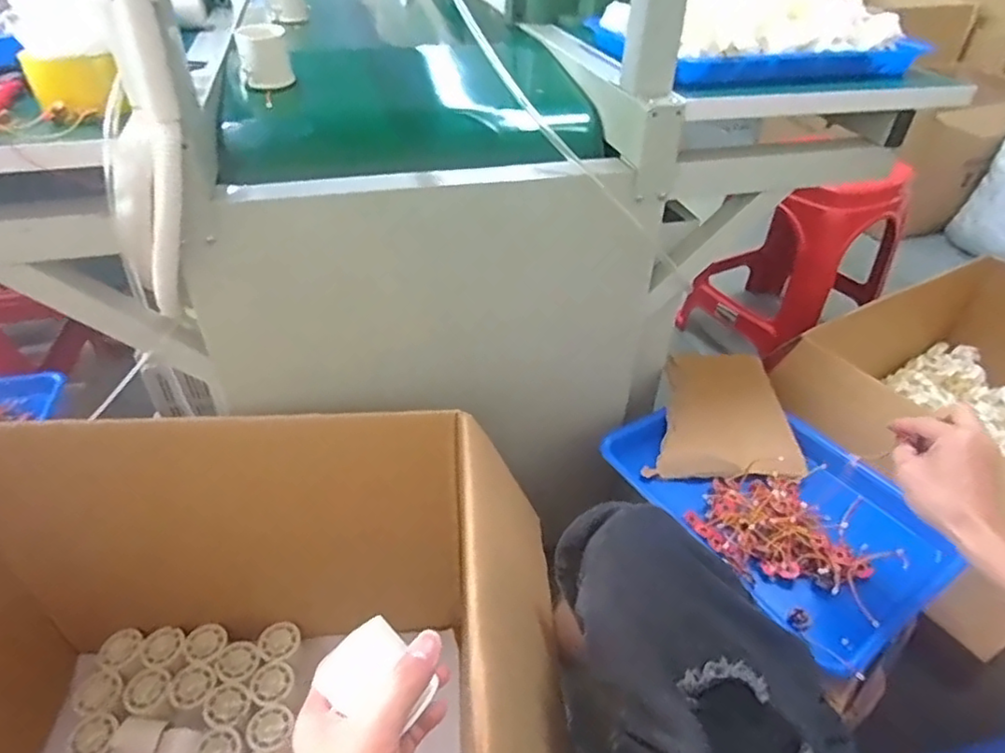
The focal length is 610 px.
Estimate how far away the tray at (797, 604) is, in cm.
70.2
